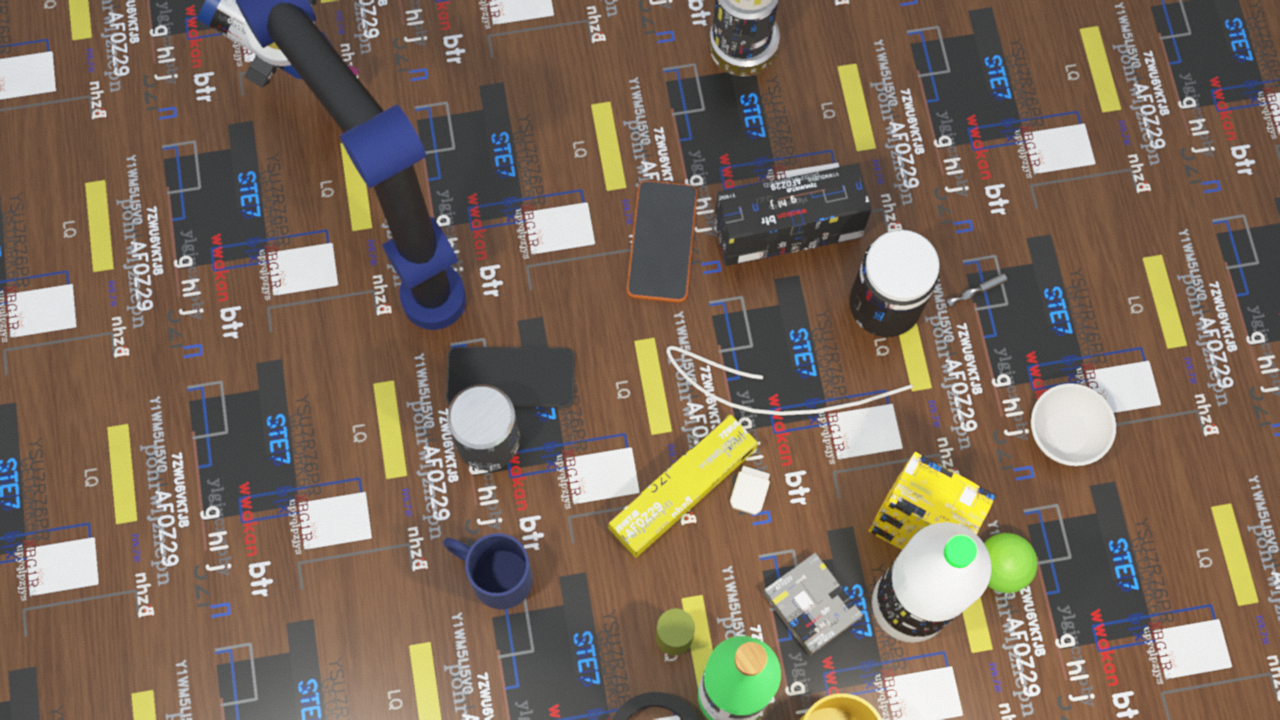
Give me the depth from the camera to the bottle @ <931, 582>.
about 5.8 ft
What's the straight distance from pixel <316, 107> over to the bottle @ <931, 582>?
about 3.2 ft
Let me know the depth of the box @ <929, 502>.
about 6.2 ft
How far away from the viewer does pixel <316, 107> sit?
about 7.2 ft
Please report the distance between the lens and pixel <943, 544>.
about 5.7 ft
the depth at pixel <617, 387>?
about 6.8 ft
